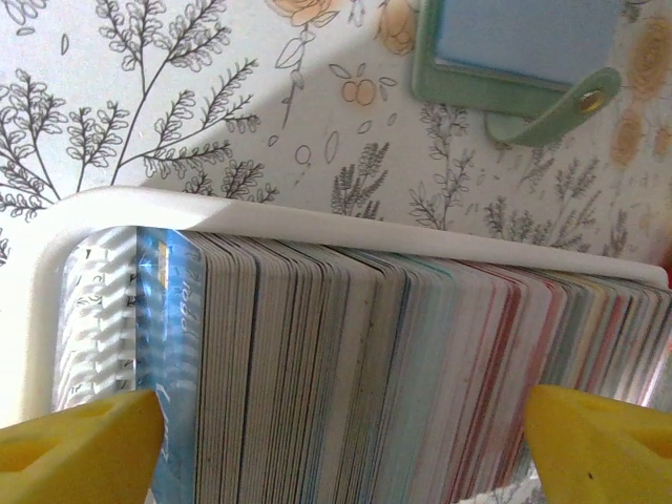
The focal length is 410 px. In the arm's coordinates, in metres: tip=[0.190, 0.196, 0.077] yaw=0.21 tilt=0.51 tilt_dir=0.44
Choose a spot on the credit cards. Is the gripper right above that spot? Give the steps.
Credit cards: pixel (369, 368)
Going straight down, the gripper lands at: (324, 384)
Gap right in the picture ≈ 0.013 m
Gap up in the picture ≈ 0.000 m
Picture right, in the arm's axes = (cos(yaw), sin(yaw)) = (cos(0.21), sin(0.21)) = (0.978, 0.208)
Picture up, in the arm's axes = (-sin(yaw), cos(yaw)) = (-0.208, 0.978)
Move = gap right · picture right + gap up · picture up = 0.013 · (0.978, 0.208) + 0.000 · (-0.208, 0.978) = (0.013, 0.003) m
New position = tip + move = (0.190, 0.196) + (0.013, 0.003) = (0.203, 0.199) m
Length of the move = √(0.013² + 0.003²) = 0.013 m
Lined up (within 0.02 m)? 0.013 < 0.02, so yes
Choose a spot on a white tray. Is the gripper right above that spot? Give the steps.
White tray: pixel (315, 225)
Going straight down, the gripper lands at: (324, 384)
Gap right in the picture ≈ 0.007 m, ignoring height (the point only appears left of the landing spot because of the viewpoint)
Gap up in the picture ≈ 0.036 m
Picture right, in the arm's axes = (cos(yaw), sin(yaw)) = (cos(0.21), sin(0.21)) = (0.978, 0.208)
Picture up, in the arm's axes = (-sin(yaw), cos(yaw)) = (-0.208, 0.978)
Move = gap right · picture right + gap up · picture up = 0.007 · (0.978, 0.208) + 0.036 · (-0.208, 0.978) = (-0.001, 0.037) m
New position = tip + move = (0.190, 0.196) + (-0.001, 0.037) = (0.189, 0.233) m
Length of the move = √((-0.001)² + 0.037²) = 0.037 m
Lined up (within 0.02 m)? 0.037 ≥ 0.02, so no
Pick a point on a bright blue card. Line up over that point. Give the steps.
Bright blue card: pixel (168, 348)
Going straight down, the gripper lands at: (324, 384)
Gap right in the picture ≈ -0.032 m
Gap up in the picture ≈ 0.011 m
Picture right, in the arm's axes = (cos(yaw), sin(yaw)) = (cos(0.21), sin(0.21)) = (0.978, 0.208)
Picture up, in the arm's axes = (-sin(yaw), cos(yaw)) = (-0.208, 0.978)
Move = gap right · picture right + gap up · picture up = -0.032 · (0.978, 0.208) + 0.011 · (-0.208, 0.978) = (-0.034, 0.004) m
New position = tip + move = (0.190, 0.196) + (-0.034, 0.004) = (0.156, 0.200) m
Length of the move = √((-0.034)² + 0.004²) = 0.034 m
Lined up before the move (within 0.02 m)? 0.034 ≥ 0.02, so no
